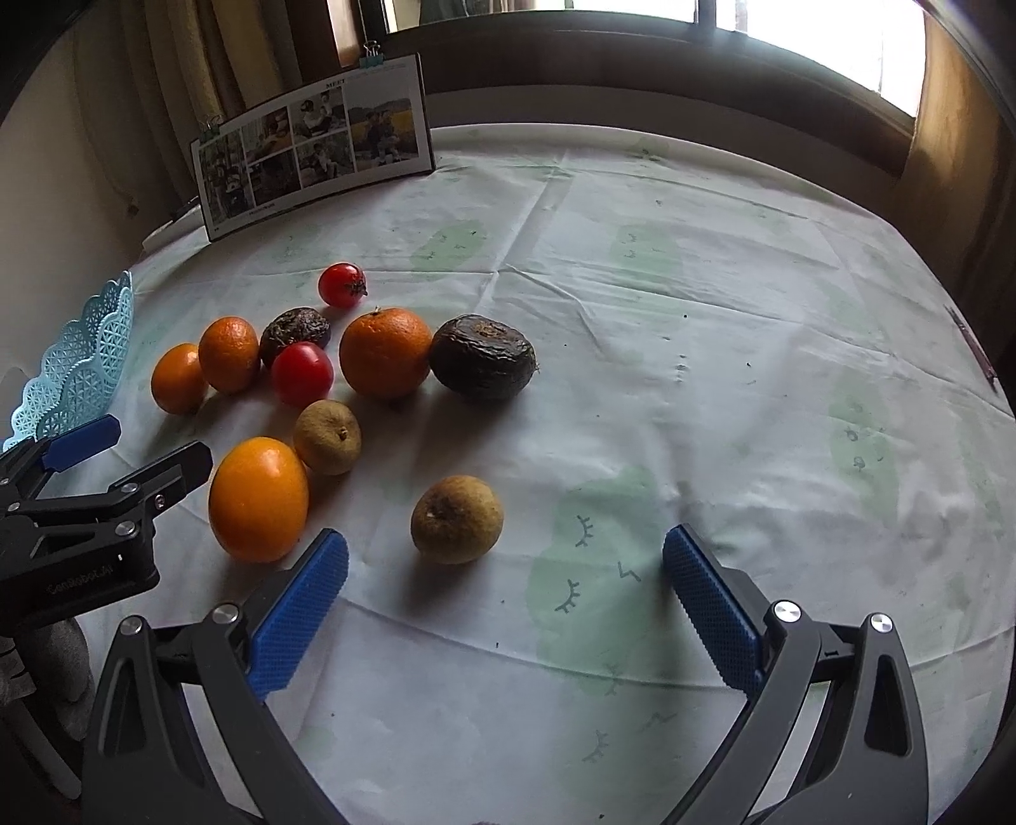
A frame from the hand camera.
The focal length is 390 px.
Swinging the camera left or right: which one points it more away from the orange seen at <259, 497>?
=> Right.
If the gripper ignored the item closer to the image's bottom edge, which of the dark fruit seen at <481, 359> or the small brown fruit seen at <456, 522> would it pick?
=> The dark fruit.
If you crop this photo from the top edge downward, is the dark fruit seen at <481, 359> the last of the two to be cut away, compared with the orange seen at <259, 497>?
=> No.
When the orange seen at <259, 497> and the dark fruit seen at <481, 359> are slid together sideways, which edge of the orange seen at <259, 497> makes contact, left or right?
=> Right.
